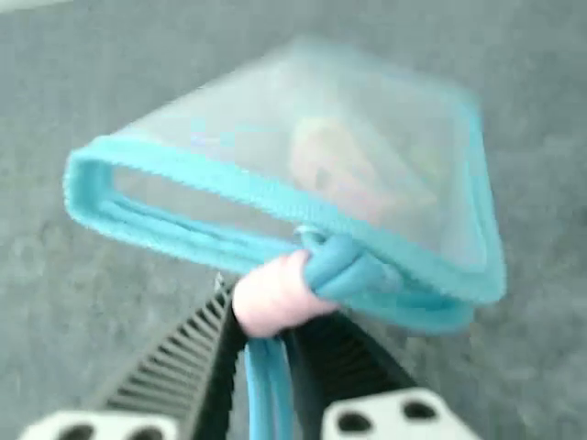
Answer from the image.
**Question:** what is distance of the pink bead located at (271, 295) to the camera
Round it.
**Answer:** about 10 centimetres

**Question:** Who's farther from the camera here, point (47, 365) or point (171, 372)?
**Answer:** point (47, 365)

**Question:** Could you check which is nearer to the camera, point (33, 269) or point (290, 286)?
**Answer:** point (290, 286)

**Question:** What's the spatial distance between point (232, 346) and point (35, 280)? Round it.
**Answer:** about 18 centimetres

